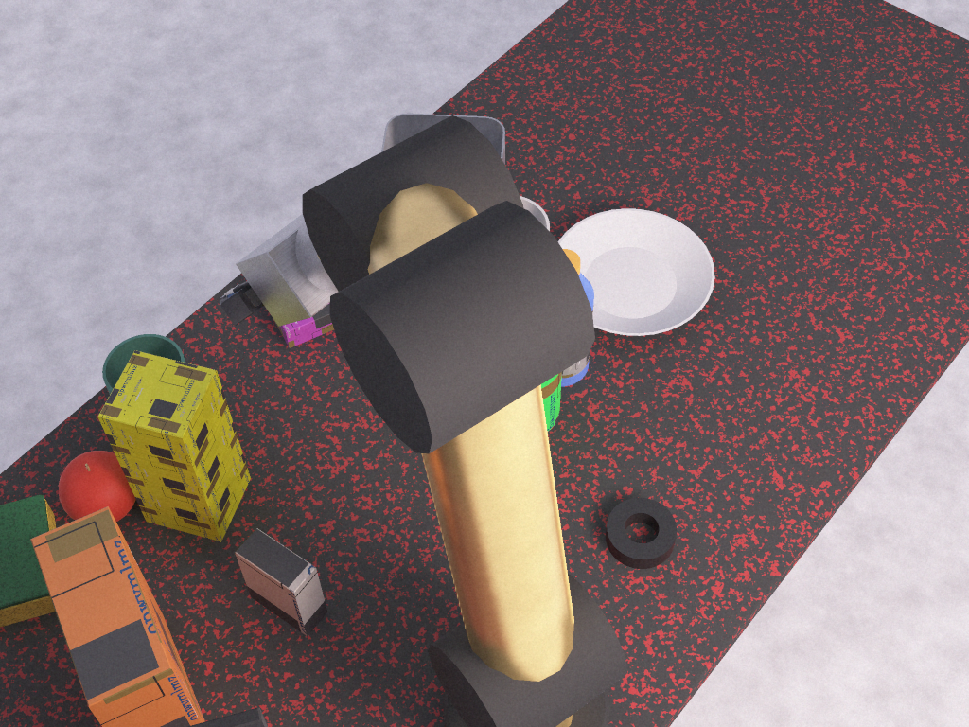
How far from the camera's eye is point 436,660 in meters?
1.04

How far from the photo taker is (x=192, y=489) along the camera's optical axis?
1.18 meters

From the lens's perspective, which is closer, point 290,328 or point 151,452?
point 151,452

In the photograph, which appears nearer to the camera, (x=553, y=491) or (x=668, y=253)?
(x=553, y=491)

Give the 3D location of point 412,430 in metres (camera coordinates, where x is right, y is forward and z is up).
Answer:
(-0.042, 0.768, -0.038)

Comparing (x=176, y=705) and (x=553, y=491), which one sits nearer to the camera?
(x=553, y=491)

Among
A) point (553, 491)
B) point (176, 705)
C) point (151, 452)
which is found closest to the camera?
point (553, 491)

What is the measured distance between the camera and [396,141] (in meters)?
1.50

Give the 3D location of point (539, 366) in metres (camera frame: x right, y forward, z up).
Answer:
(0.032, 0.763, -0.002)

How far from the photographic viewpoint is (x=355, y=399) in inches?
52.88

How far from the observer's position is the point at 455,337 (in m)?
0.73

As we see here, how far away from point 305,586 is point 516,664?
0.24 m

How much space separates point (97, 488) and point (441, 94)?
1598 mm

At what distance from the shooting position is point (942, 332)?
1379mm

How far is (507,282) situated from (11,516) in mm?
688

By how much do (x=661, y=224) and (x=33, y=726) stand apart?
801mm

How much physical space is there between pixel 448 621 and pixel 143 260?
4.627 feet

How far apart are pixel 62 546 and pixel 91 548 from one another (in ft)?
0.07

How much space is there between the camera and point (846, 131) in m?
1.55

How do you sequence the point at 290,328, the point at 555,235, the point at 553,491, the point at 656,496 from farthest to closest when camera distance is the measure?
the point at 555,235 > the point at 290,328 > the point at 656,496 > the point at 553,491

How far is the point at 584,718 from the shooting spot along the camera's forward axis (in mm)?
1111

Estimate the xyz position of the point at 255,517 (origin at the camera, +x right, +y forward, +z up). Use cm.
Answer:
(-21.7, 126.7, -14.6)

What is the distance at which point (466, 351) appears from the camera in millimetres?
731
